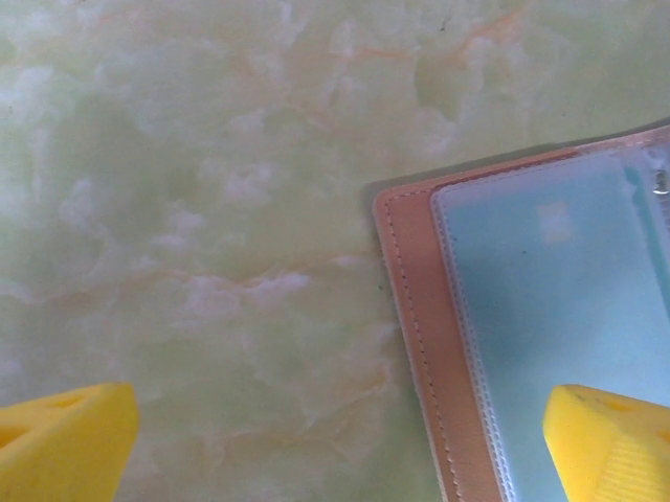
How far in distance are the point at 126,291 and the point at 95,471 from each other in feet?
0.168

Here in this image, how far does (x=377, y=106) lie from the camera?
0.122m

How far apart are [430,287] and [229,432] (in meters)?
0.070

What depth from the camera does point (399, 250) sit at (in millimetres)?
117

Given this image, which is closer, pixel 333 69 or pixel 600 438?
pixel 600 438

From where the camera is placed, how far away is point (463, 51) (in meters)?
0.123

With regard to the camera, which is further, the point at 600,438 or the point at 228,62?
the point at 228,62

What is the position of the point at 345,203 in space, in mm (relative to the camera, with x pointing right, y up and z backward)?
(3, 14, -119)

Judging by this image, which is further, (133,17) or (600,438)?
(133,17)

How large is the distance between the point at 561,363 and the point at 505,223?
1.61 inches

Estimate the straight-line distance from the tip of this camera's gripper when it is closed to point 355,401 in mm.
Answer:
23

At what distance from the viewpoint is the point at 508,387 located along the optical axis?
112 mm

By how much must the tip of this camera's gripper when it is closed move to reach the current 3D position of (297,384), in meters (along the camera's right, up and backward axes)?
(-0.012, -0.008, -0.020)

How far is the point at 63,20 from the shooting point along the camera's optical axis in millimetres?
125

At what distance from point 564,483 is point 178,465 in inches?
3.83

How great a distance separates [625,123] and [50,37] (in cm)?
17.5

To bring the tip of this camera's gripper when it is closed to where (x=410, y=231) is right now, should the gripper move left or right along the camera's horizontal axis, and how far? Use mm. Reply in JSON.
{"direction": "right", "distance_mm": 21}

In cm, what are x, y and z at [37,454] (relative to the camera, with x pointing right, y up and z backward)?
(-4.7, -3.2, -6.5)

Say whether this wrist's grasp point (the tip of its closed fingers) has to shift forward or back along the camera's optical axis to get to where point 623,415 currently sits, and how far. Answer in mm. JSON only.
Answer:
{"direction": "back", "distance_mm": 22}

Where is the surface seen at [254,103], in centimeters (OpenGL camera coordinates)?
(-2.4, 4.4, -12.2)

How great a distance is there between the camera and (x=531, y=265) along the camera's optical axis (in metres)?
0.114

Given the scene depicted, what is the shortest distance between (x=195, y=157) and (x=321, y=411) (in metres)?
0.082

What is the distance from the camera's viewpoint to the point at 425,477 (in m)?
0.113

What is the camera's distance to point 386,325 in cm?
11.6

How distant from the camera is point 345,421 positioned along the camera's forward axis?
0.114 meters
